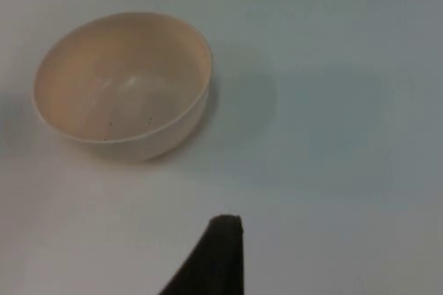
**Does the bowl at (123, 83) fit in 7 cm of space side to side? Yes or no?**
no

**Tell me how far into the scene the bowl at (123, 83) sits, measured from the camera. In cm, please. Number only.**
50.5

